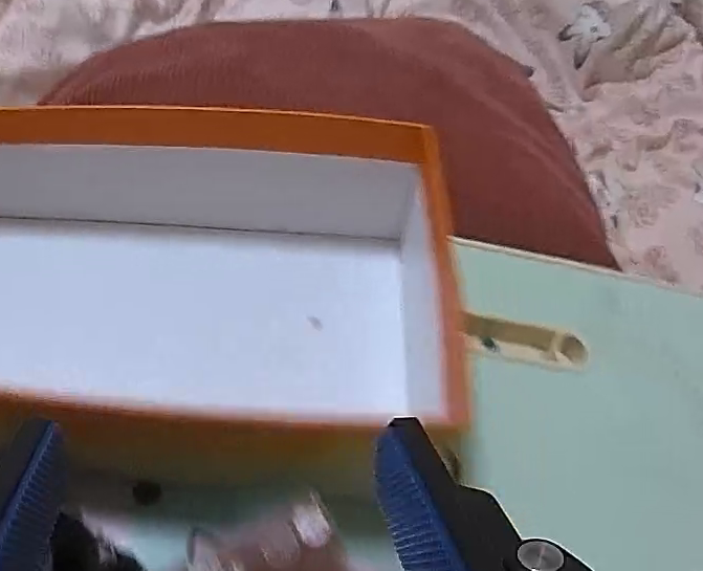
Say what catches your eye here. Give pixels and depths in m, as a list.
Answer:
- orange box (137, 288): 0.261 m
- pale green table (672, 456): 0.247 m

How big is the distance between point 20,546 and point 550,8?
2.256 ft

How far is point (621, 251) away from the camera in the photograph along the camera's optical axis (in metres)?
0.533

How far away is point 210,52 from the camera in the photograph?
339mm

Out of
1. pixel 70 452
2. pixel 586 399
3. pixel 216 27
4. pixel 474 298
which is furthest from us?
pixel 216 27

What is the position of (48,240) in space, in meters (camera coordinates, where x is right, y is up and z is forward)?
(-0.137, 0.020, 0.270)

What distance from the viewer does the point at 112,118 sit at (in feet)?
0.774

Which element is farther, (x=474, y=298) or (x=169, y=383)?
(x=474, y=298)

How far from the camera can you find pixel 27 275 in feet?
0.845

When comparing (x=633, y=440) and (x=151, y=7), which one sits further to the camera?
(x=151, y=7)

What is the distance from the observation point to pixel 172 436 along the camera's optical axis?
0.172m

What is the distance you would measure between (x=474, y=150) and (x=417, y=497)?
0.261m

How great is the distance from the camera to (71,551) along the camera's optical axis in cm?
15.7

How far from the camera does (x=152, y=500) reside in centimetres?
21.0

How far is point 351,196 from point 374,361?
0.230ft

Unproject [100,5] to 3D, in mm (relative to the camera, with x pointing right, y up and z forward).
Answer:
(-250, 293, 587)

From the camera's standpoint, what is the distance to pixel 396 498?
107 mm

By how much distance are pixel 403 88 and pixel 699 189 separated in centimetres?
37.8
